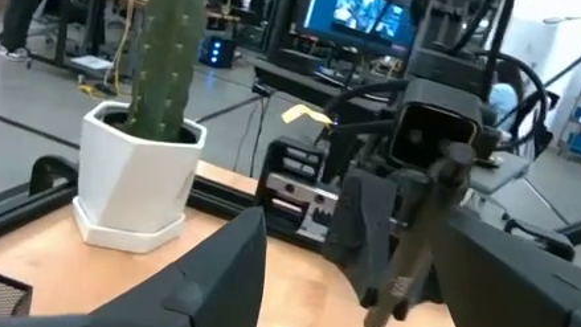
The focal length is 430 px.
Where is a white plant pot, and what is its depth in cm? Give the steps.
Position in the image: (135, 171)
Endpoints: (79, 166), (188, 194)
Span in the image = √((188 - 79)² + (194 - 166)²) = 113 px
Real span ≈ 12.3 cm
Distance = focal length · real span / span in the image = 430 · 12.3 / 113 = 46.8 cm
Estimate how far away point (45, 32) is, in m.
4.437
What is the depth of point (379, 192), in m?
0.236
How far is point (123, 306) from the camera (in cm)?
6.1
